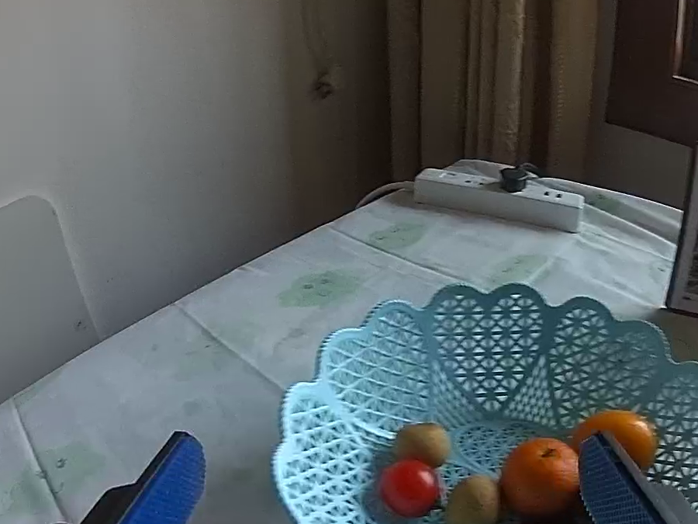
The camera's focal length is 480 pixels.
gripper aperture needed for the red tomato in inches? Answer in a sentence.
That'd be about 1.1 inches.

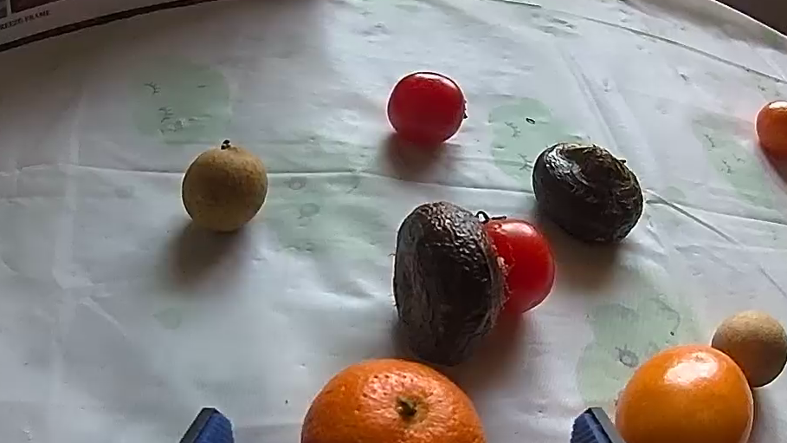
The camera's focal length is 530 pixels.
gripper aperture needed for the glossy red tomato located at x=425, y=102 in inches? Answer in a sentence.
That'd be about 1.1 inches.

